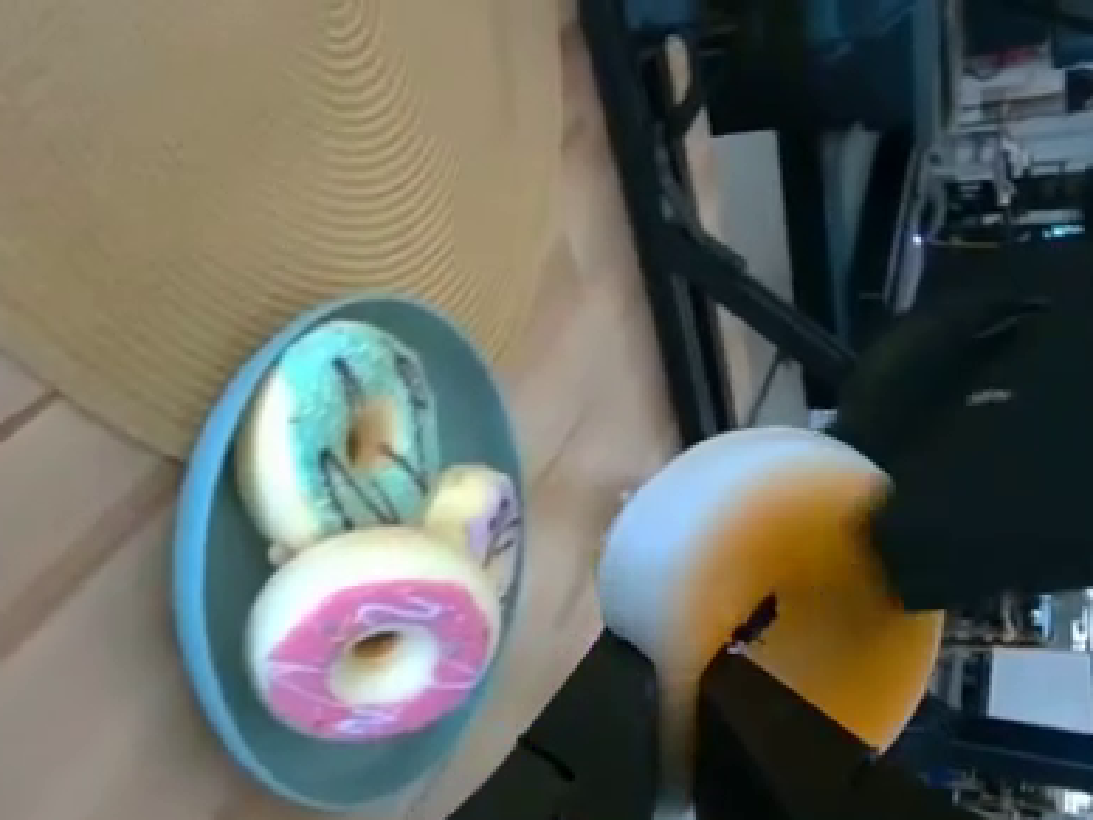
Question: Say the depth of the tiny donut located at [373, 632].
Options: 17.8 inches | 8.1 inches | 5.4 inches | 12.0 inches
Answer: 12.0 inches

Question: For a 2.5 inches opening, is the tiny donut located at [373, 632] narrow enough?
Options: Yes | No
Answer: No

